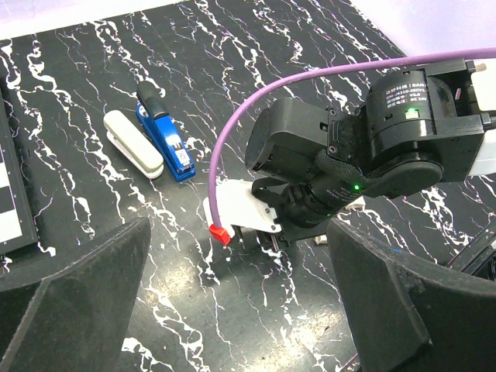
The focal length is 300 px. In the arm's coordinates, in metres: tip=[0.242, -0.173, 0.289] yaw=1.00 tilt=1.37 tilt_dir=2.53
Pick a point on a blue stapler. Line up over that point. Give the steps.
Blue stapler: pixel (167, 139)
Where the gripper would land: (193, 301)
Error right in the image ≈ -0.058 m
Error up in the image ≈ 0.209 m
Image right, in the arm's axes = (cos(yaw), sin(yaw)) = (cos(1.00), sin(1.00)) = (0.540, 0.841)
Image up, in the arm's axes = (-sin(yaw), cos(yaw)) = (-0.841, 0.540)
Move = error right × image right + error up × image up = -0.058 × (0.540, 0.841) + 0.209 × (-0.841, 0.540) = (-0.207, 0.064) m
Target = tip + move = (0.242, -0.173) + (-0.207, 0.064) = (0.035, -0.109) m
Length of the move = √((-0.207)² + 0.064²) = 0.217 m
Lined up to begin with (within 0.02 m)? 0.217 ≥ 0.02, so no
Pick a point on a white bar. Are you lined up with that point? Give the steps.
White bar: pixel (133, 143)
Where the gripper would land: (193, 301)
Error right in the image ≈ -0.101 m
Error up in the image ≈ 0.195 m
Image right, in the arm's axes = (cos(yaw), sin(yaw)) = (cos(1.00), sin(1.00)) = (0.540, 0.841)
Image up, in the arm's axes = (-sin(yaw), cos(yaw)) = (-0.841, 0.540)
Move = error right × image right + error up × image up = -0.101 × (0.540, 0.841) + 0.195 × (-0.841, 0.540) = (-0.219, 0.020) m
Target = tip + move = (0.242, -0.173) + (-0.219, 0.020) = (0.023, -0.153) m
Length of the move = √((-0.219)² + 0.020²) = 0.220 m
Lined up (within 0.02 m)? 0.220 ≥ 0.02, so no
